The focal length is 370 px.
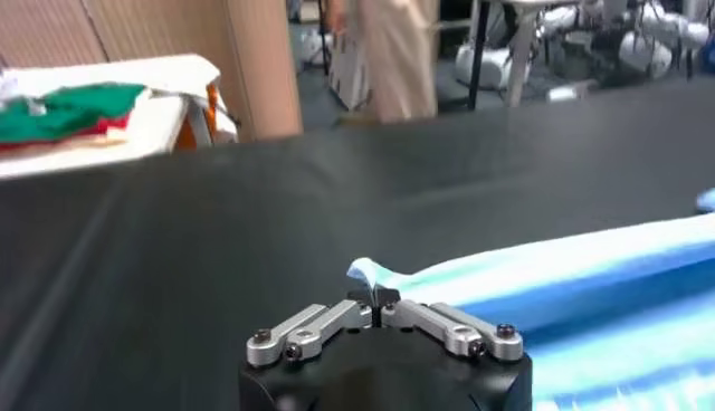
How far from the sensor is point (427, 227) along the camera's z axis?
43.4 centimetres

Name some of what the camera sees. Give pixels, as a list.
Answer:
- T-shirt (581,279)

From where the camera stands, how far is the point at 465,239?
416mm

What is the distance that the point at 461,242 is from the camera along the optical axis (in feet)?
1.352

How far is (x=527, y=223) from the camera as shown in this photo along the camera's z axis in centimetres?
42.7

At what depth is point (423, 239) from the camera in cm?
41.9

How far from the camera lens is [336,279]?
0.383 meters

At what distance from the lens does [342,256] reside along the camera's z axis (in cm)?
40.7
